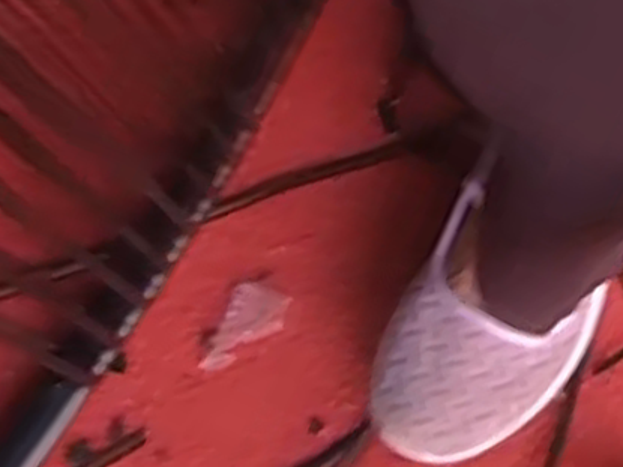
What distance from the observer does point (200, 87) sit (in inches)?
26.36

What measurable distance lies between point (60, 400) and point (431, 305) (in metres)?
0.215

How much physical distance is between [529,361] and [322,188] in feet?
0.529

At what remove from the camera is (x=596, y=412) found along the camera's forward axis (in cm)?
61.0

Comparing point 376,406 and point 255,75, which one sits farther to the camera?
point 255,75

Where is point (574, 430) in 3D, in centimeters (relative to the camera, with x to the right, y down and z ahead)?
(14.6, 10.9, 60.8)

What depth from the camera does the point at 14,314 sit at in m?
0.666

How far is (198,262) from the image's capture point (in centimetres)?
65.6

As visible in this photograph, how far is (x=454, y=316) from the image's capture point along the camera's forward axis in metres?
0.577

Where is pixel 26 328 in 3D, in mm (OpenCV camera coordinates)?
(-165, 55, 670)

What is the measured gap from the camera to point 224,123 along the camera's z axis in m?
0.664

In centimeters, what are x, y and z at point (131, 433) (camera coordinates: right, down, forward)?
(-10.1, 11.3, 64.6)

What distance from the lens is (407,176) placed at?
2.125ft

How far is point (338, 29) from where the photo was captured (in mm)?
685

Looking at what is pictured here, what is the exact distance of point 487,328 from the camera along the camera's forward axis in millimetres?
580

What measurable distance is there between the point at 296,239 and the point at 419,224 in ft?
0.240

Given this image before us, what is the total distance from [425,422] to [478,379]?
36 millimetres

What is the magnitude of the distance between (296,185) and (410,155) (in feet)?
0.233

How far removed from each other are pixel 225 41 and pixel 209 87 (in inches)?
1.22
